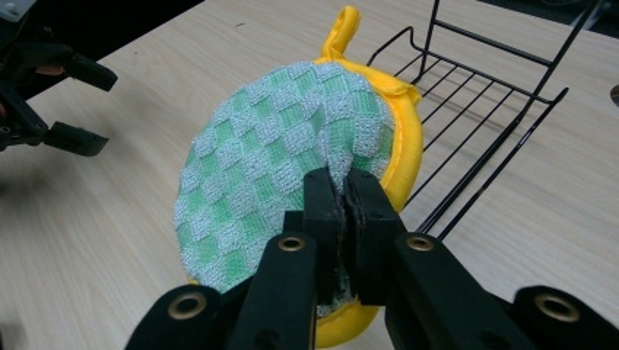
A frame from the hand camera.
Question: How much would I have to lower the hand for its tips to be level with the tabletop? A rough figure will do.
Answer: 5 in

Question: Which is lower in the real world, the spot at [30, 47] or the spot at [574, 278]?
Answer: the spot at [574, 278]

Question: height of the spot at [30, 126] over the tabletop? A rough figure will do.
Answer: 3 in

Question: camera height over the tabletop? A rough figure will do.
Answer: 9 in

